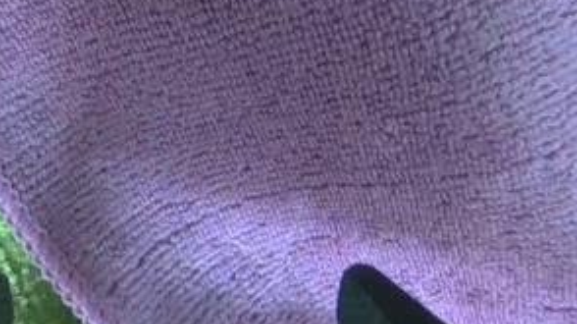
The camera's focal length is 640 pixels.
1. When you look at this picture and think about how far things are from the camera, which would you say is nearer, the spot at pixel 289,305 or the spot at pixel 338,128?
spot at pixel 338,128
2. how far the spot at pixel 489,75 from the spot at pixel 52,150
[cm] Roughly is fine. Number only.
7
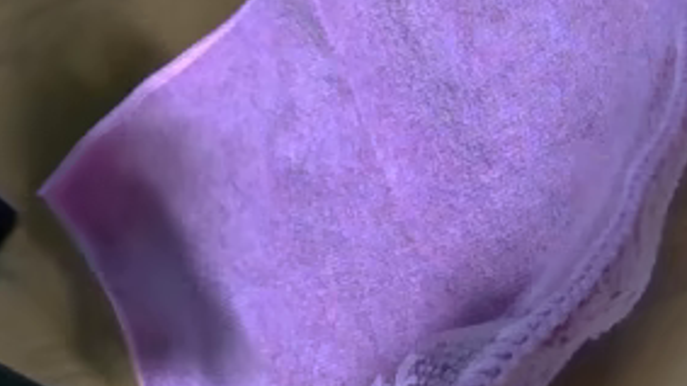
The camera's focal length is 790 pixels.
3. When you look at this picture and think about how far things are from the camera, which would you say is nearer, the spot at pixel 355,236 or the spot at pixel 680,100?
spot at pixel 680,100
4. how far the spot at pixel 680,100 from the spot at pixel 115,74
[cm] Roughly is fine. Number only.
26
